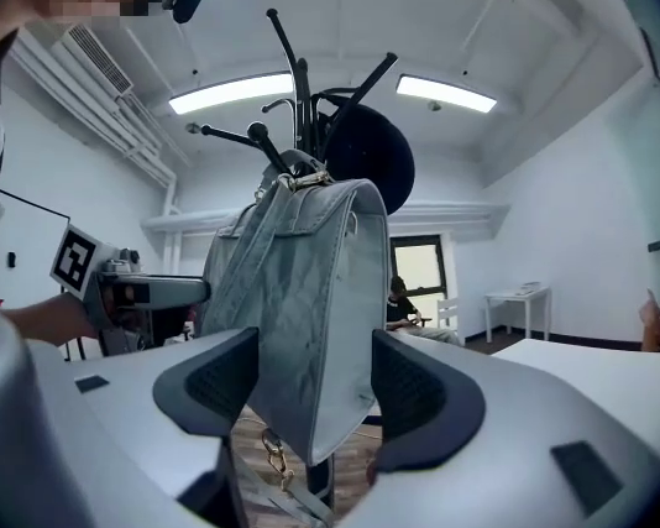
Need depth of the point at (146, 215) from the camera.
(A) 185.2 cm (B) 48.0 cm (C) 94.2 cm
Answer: (A)
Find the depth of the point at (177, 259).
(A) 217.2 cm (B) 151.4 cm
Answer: (A)
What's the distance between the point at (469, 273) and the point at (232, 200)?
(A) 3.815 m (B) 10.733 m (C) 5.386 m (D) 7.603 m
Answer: (A)
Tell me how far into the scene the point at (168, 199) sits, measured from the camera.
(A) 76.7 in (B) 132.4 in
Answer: (A)
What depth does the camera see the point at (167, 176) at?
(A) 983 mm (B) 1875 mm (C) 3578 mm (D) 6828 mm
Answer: (B)
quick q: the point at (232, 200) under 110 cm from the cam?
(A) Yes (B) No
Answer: (B)
